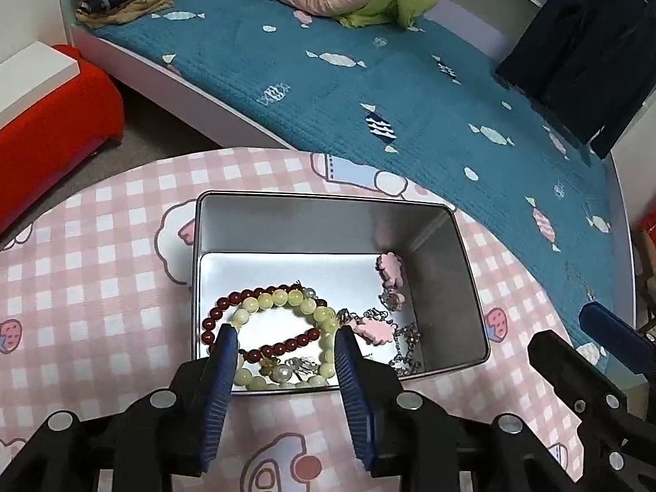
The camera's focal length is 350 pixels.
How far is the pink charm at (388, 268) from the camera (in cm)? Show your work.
Real span ~ 2.4 cm
Edges: (387, 253), (391, 288)
Span in pixels = sqrt((391 - 387)**2 + (288 - 253)**2) = 35 px
Depth = focal length * real span / span in pixels = 350 * 2.4 / 35 = 24.0 cm
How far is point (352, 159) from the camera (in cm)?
66.9
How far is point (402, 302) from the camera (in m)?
0.223
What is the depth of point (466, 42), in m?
1.191
